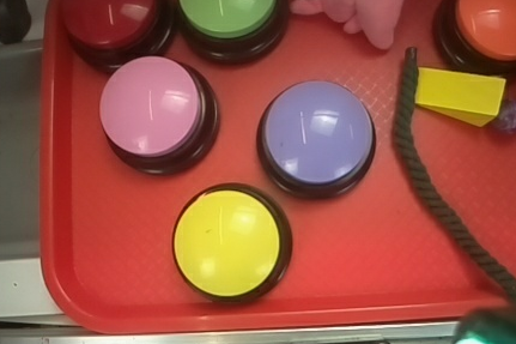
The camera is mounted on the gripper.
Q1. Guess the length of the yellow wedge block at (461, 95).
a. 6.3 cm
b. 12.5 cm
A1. a. 6.3 cm

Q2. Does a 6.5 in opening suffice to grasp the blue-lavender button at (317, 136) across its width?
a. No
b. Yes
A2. b. Yes

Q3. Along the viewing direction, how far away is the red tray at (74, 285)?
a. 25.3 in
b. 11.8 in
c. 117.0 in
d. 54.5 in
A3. b. 11.8 in

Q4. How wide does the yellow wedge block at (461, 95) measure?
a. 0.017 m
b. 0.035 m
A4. b. 0.035 m

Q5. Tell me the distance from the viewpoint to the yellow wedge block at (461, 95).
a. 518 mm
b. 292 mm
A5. b. 292 mm

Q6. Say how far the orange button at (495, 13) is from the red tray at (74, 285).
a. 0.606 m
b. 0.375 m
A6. b. 0.375 m

